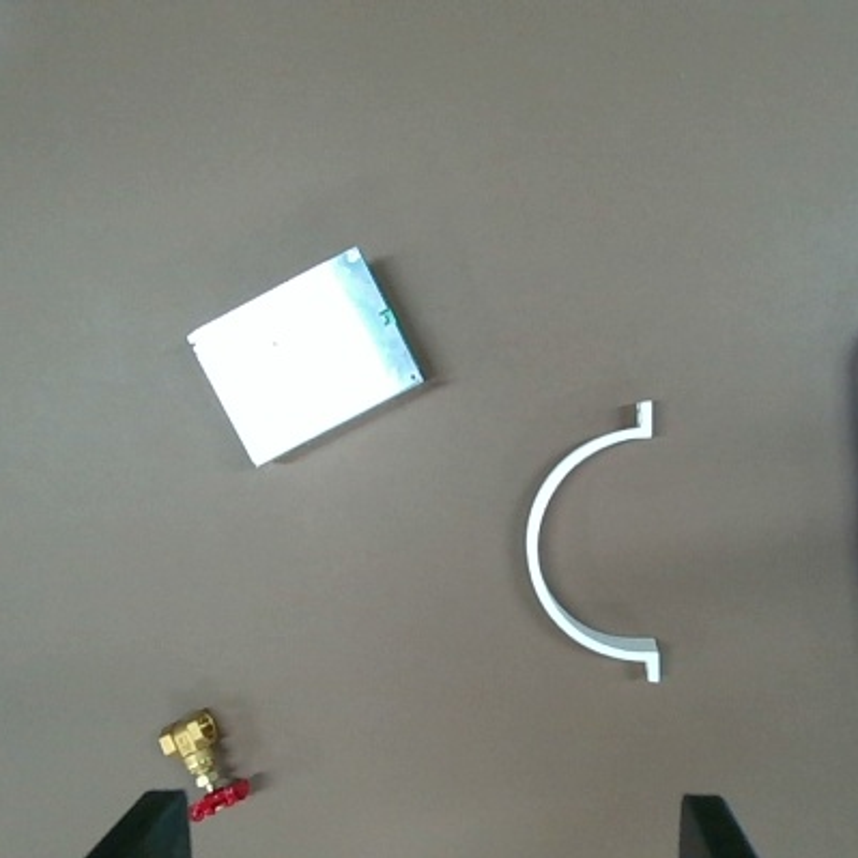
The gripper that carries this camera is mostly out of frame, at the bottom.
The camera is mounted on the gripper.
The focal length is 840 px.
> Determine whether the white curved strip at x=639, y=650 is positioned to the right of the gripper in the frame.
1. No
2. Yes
2
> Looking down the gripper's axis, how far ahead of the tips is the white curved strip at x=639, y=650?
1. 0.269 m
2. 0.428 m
2
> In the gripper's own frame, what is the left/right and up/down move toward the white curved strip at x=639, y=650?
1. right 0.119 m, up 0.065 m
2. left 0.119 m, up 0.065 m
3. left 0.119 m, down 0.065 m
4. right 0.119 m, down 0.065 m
4
